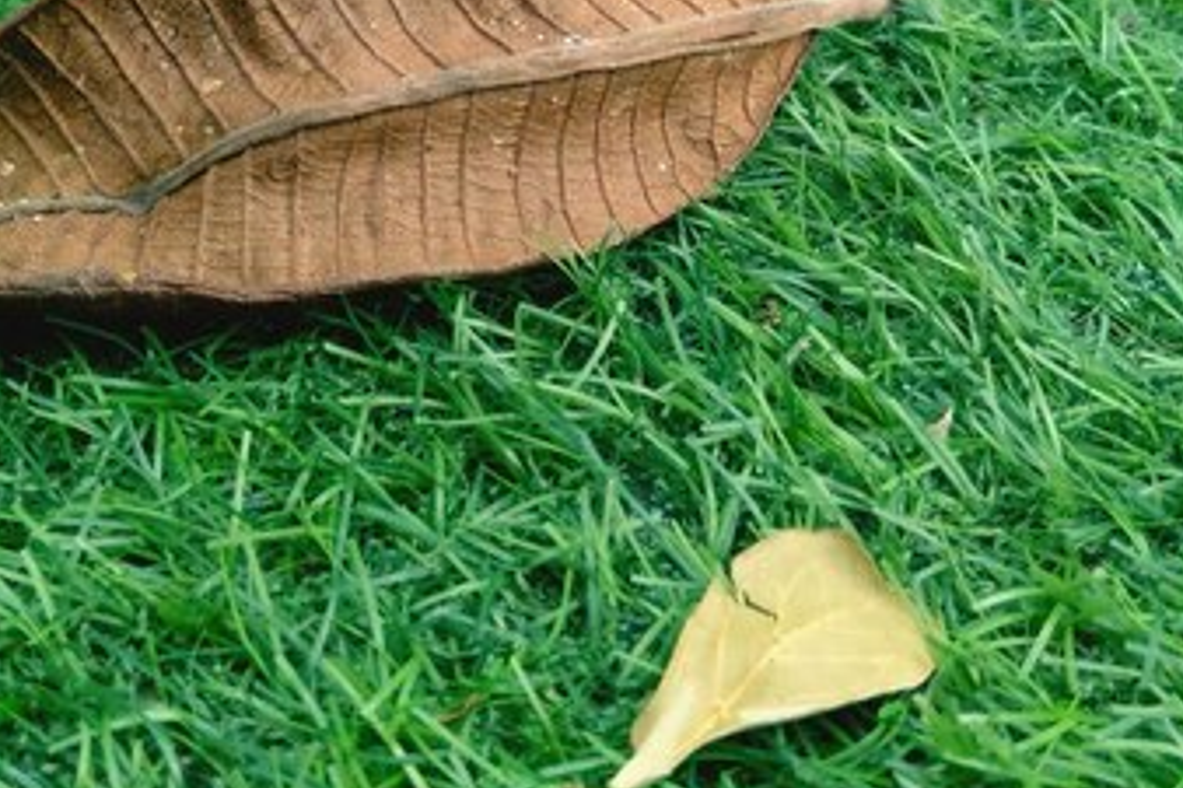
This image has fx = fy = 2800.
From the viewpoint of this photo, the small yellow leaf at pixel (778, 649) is 33.0 centimeters away.
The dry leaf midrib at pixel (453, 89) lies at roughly 36.9 centimeters from the camera.
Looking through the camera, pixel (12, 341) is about 36.4 centimeters away.
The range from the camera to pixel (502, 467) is 35.7 centimeters.
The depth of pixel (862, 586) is 33.6 centimeters.
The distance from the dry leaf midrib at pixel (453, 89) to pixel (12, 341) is 6.6 centimeters.
